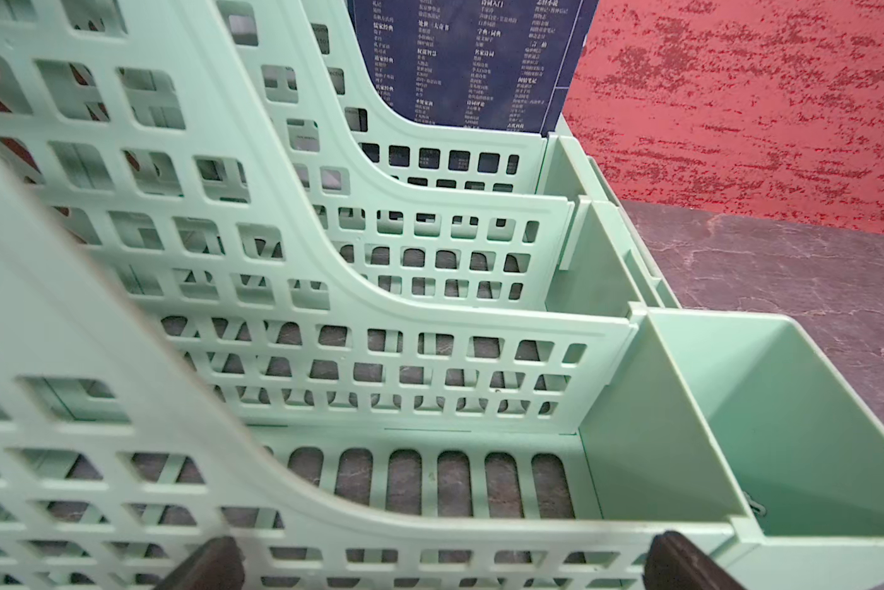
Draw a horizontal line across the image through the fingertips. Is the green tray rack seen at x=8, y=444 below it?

No.

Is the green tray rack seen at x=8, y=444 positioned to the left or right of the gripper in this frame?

Left, judging by the image.

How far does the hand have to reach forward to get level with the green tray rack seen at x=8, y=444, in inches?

0.2in ahead.

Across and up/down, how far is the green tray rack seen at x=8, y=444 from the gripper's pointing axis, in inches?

Move 3.6in to the left and 1.0in up.

